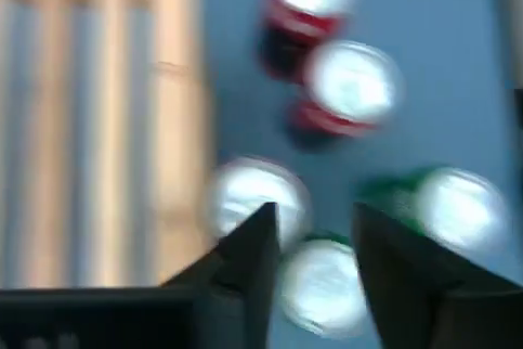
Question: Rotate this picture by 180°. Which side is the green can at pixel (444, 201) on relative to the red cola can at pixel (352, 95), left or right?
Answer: left

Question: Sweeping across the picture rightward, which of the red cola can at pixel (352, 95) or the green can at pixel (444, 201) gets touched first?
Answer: the red cola can

